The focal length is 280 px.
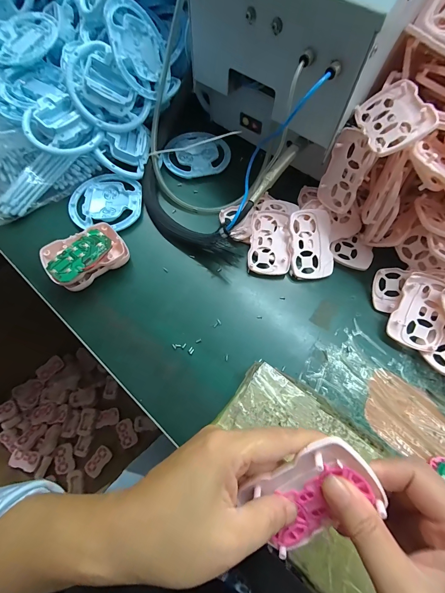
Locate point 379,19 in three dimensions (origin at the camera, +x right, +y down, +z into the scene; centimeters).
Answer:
(12.5, -22.1, 22.1)

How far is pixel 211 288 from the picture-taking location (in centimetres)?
35.3

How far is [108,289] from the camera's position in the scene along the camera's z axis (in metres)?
0.352

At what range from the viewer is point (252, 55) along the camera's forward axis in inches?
12.08

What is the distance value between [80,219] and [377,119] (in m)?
0.383

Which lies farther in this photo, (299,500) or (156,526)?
(299,500)

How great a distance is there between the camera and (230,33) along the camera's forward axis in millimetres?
304

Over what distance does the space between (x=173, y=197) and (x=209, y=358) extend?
0.245 m

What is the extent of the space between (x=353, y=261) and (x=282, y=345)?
0.150m

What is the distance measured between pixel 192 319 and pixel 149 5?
0.476 meters

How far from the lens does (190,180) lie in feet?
1.430

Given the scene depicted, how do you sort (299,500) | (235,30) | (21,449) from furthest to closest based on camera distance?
(21,449) → (235,30) → (299,500)

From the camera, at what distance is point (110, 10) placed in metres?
0.329

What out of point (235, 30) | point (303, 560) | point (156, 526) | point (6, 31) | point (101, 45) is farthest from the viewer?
point (6, 31)

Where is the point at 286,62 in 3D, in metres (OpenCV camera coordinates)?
(0.066, -0.245, 0.289)

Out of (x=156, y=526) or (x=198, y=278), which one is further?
(x=198, y=278)

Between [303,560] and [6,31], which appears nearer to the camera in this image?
[303,560]

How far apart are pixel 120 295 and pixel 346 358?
0.930ft

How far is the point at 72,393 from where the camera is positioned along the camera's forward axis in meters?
0.931

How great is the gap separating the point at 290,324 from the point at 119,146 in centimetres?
34.2

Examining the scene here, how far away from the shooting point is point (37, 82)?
0.428 meters

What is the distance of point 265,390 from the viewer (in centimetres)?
28.3

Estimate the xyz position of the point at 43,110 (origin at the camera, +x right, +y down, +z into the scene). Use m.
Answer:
(-0.238, -0.247, 0.368)
